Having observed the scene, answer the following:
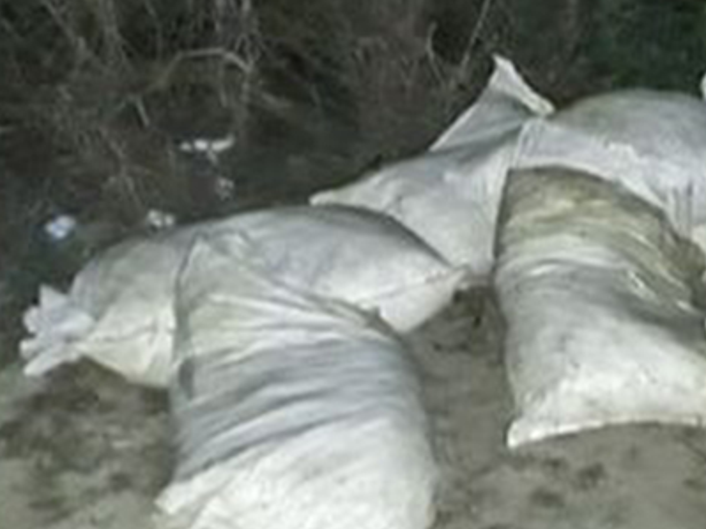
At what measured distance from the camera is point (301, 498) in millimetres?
2453

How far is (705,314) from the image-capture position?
289cm

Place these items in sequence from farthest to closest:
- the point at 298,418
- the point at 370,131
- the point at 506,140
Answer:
the point at 370,131, the point at 506,140, the point at 298,418

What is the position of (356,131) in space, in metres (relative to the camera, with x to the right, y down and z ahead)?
(0.01, -0.26, 3.65)

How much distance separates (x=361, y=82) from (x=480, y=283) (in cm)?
70

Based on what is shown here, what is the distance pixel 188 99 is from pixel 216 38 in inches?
5.5

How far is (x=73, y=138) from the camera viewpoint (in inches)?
137

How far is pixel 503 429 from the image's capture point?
9.32 feet

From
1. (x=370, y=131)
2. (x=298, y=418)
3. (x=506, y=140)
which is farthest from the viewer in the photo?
(x=370, y=131)

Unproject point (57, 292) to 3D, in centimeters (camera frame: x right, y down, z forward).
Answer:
(-47, 4, 300)

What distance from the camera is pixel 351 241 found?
2.88 meters

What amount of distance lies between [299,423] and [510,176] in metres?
0.67

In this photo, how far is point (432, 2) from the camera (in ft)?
13.0

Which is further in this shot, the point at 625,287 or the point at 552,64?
the point at 552,64

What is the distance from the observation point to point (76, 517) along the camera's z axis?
269cm

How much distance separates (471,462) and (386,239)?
383mm

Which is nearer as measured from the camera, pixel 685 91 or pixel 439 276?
pixel 439 276

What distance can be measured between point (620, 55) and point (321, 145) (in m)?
0.70

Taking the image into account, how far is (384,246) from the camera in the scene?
2.88m

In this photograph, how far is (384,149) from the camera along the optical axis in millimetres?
3586

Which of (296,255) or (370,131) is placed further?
(370,131)

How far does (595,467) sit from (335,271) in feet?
1.63

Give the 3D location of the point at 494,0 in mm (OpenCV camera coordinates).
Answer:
(306, -573, 3960)
